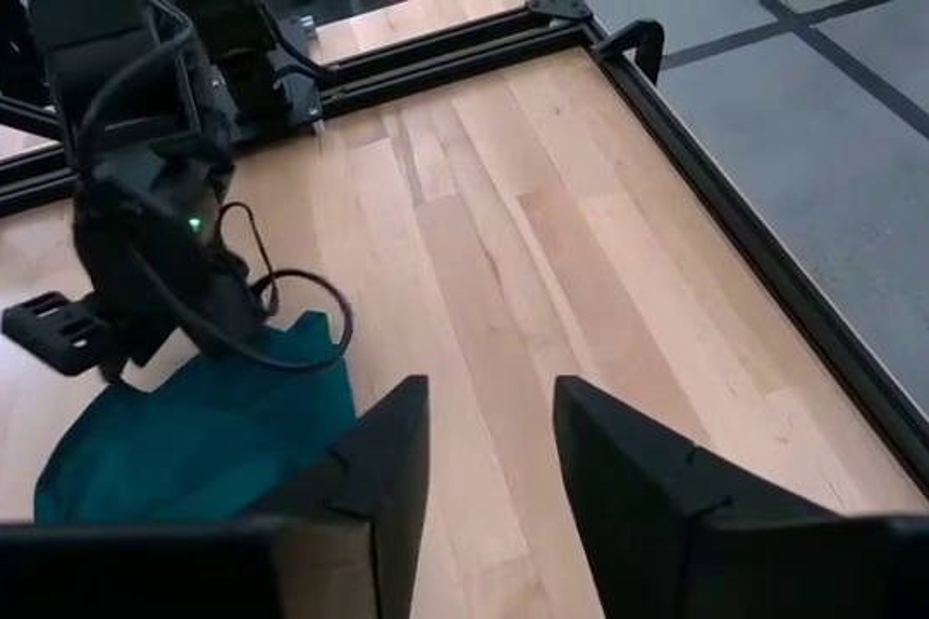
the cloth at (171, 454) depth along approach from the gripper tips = 25.5 centimeters
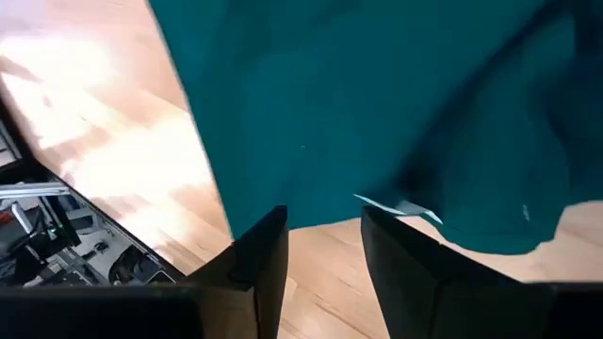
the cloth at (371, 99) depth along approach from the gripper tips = 5.9 centimeters
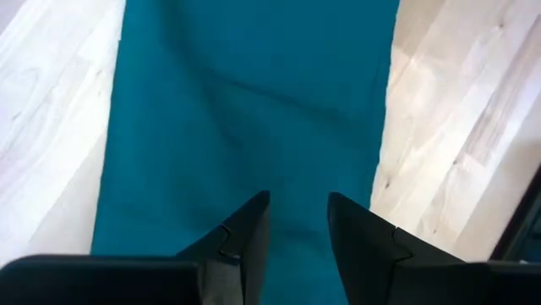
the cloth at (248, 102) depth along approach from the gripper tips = 13.7 centimeters
